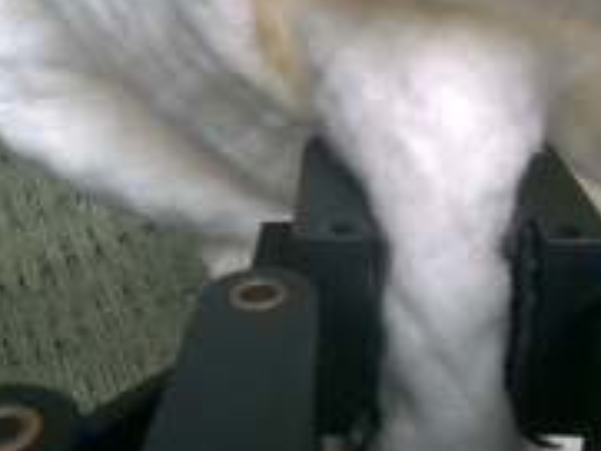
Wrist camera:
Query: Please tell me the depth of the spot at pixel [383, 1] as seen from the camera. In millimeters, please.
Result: 96 mm
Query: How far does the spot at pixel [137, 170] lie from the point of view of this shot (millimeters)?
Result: 127 mm
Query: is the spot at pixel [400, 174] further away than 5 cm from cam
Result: yes
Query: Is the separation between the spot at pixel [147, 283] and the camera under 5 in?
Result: no
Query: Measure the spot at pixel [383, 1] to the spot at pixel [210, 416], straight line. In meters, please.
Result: 0.06 m
